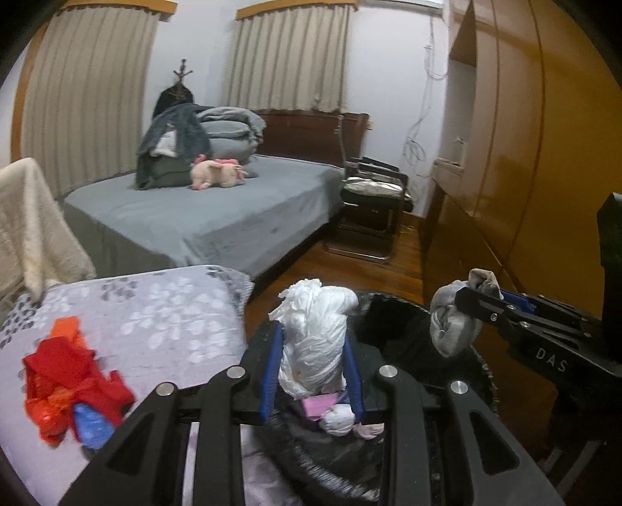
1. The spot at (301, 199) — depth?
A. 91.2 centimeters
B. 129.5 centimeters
B
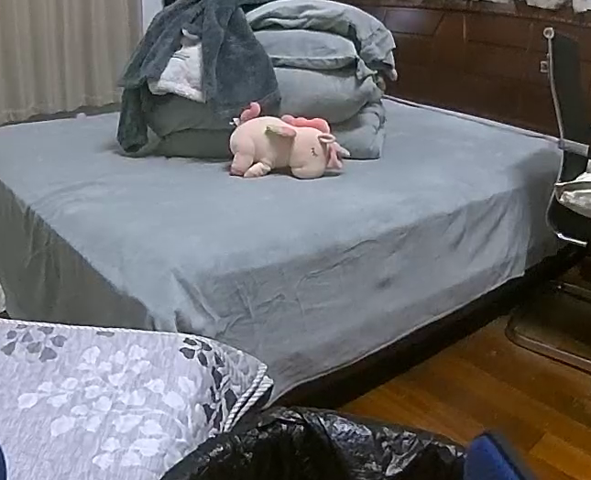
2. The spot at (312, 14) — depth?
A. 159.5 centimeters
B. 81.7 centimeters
A
